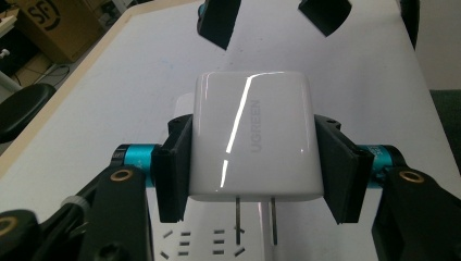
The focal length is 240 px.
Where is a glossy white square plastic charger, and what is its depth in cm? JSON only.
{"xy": [254, 161], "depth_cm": 8.9}
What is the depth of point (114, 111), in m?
0.337
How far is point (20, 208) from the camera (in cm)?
28.5
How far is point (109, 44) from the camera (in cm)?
50.3
